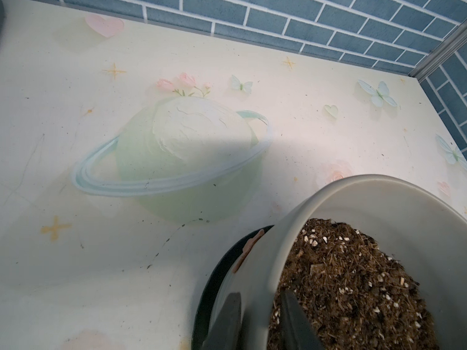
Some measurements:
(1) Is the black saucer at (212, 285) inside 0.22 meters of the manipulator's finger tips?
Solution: yes
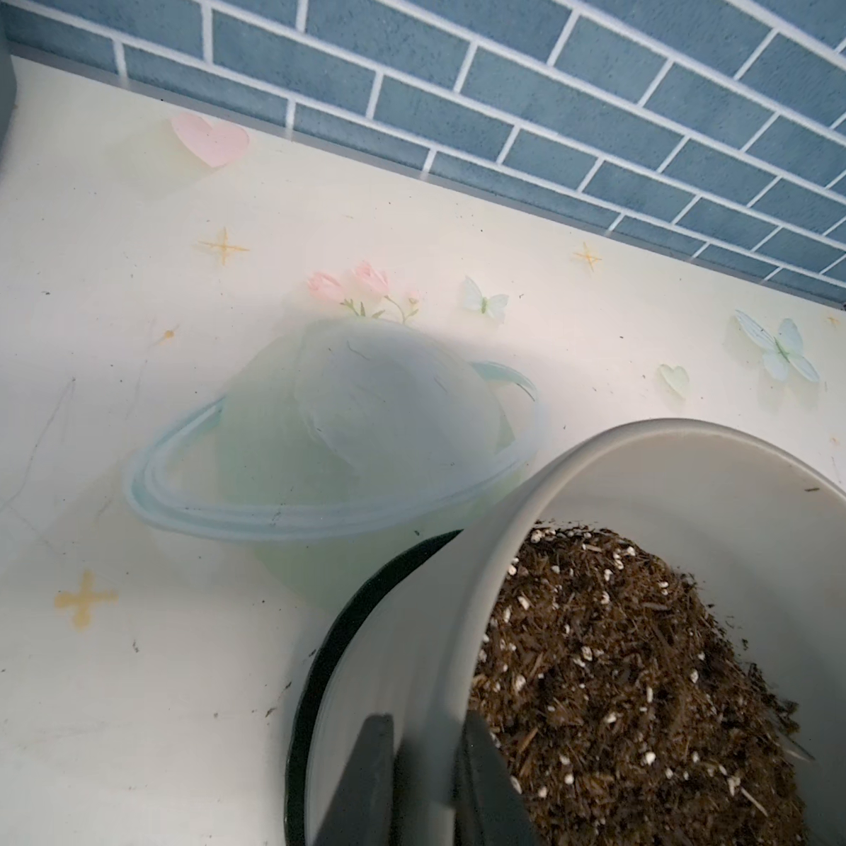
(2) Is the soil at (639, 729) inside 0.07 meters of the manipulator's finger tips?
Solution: no
